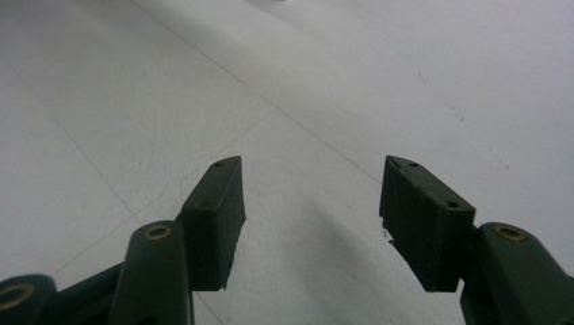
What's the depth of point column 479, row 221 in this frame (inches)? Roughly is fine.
5 inches

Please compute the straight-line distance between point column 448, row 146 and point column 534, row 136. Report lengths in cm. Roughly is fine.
5 centimeters

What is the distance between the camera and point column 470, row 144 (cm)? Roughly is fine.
16 centimeters

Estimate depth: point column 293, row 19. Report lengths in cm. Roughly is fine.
22 centimeters

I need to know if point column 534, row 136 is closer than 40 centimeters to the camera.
yes

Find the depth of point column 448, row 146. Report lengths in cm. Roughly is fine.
16 centimeters

